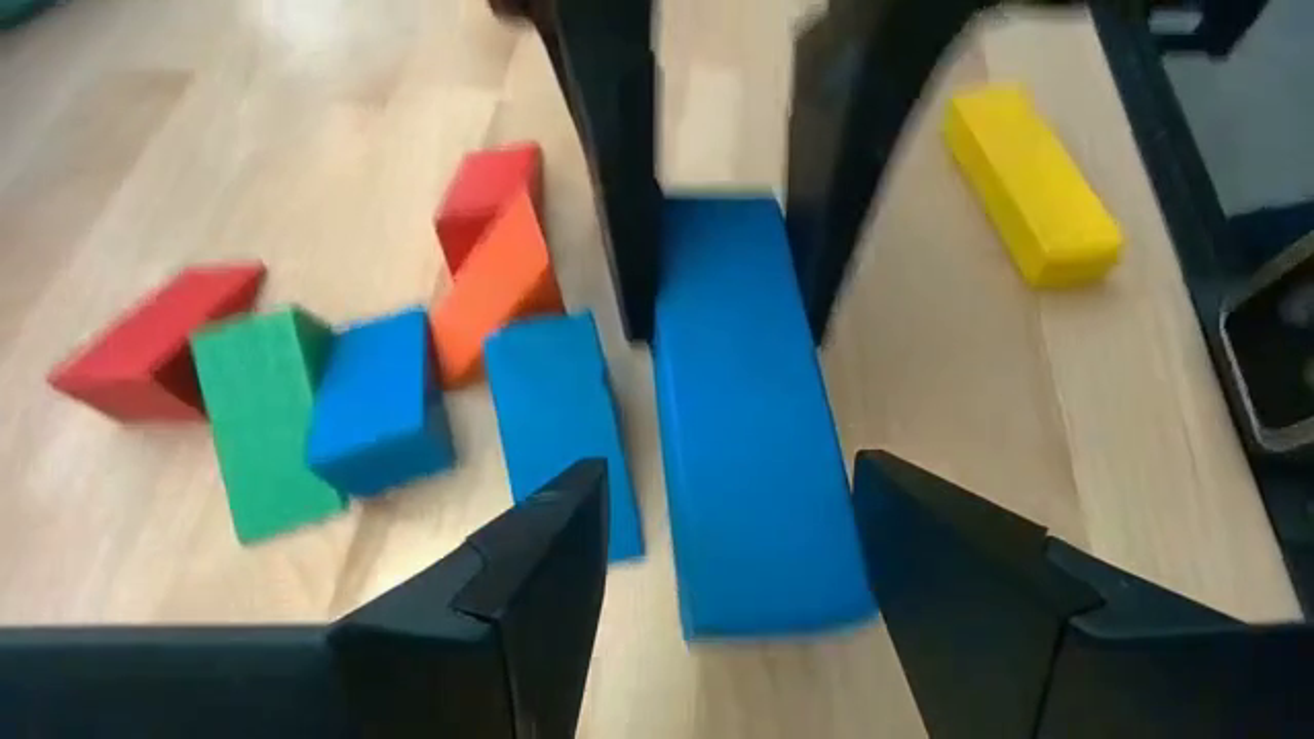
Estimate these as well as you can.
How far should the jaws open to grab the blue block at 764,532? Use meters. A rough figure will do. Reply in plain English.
The blue block at 764,532 measures 0.03 meters across.
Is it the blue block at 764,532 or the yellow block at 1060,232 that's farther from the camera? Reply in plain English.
Of the blue block at 764,532 and the yellow block at 1060,232, the one sitting further away is the yellow block.
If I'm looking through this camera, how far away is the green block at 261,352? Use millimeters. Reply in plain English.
In this image, the depth of the green block at 261,352 is roughly 182 millimeters.
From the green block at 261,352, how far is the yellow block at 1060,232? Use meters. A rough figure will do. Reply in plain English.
Measured in 3D, the distance from the green block at 261,352 to the yellow block at 1060,232 is 0.23 meters.
